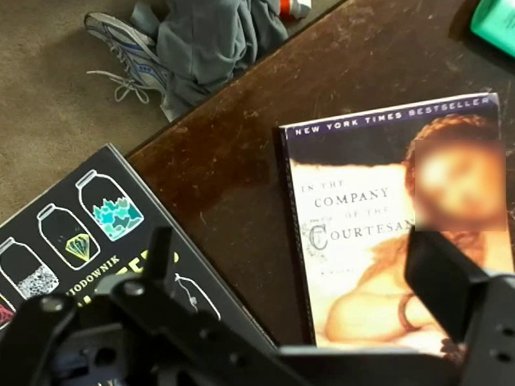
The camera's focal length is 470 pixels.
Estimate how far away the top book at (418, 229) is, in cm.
31.1
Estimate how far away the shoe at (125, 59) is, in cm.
108.2
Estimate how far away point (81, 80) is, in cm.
109.2
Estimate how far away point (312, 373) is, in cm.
8.9
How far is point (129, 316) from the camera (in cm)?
10.8
